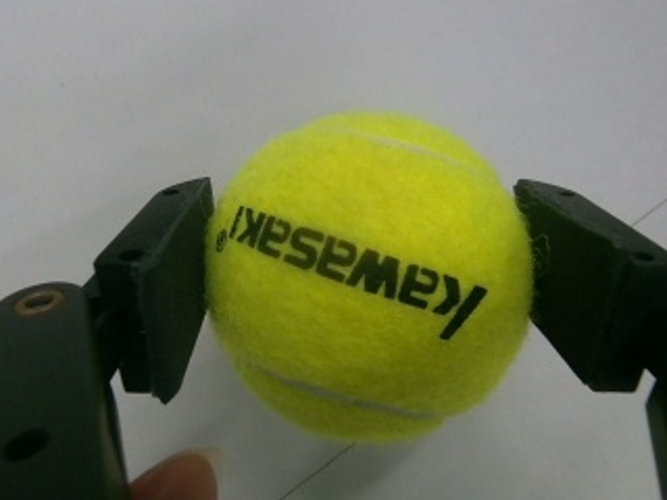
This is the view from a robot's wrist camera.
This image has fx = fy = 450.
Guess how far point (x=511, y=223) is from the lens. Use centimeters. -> 8.9 cm.
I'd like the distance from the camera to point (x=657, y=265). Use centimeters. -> Maybe 7.4 cm.
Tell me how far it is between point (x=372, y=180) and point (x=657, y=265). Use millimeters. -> roughly 50 mm
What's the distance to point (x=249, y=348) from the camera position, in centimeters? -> 8.9 cm or so.
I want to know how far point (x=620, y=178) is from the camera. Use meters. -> I'd estimate 0.169 m.
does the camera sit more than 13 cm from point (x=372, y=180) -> no
